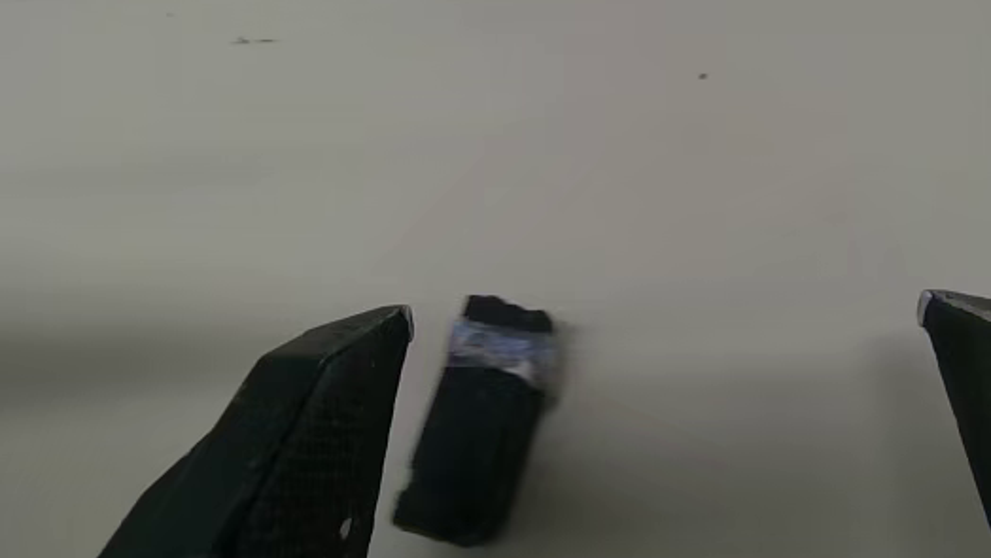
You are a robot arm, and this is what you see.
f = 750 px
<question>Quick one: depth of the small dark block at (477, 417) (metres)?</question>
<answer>0.108 metres</answer>
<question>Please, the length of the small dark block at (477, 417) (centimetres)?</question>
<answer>3.6 centimetres</answer>
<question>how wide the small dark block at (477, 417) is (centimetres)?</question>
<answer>1.6 centimetres</answer>
